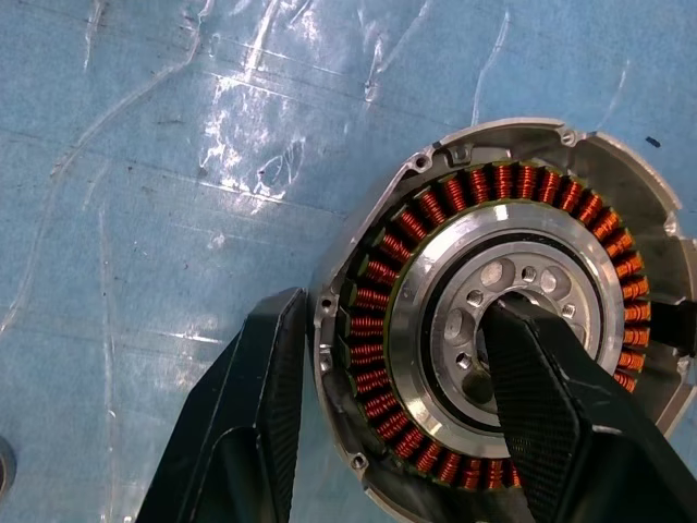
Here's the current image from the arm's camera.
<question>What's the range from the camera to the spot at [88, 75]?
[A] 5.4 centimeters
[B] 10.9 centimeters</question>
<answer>B</answer>
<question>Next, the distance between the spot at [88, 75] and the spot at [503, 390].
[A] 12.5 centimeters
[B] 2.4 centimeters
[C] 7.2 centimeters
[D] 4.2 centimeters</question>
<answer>A</answer>
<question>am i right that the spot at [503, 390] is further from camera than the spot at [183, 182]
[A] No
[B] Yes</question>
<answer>A</answer>
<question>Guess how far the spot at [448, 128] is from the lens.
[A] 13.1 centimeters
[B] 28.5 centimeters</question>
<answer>A</answer>
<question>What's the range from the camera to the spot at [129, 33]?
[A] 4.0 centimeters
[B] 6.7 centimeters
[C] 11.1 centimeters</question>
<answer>C</answer>
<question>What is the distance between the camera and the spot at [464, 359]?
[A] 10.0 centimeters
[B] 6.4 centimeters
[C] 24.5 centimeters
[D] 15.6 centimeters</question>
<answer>A</answer>
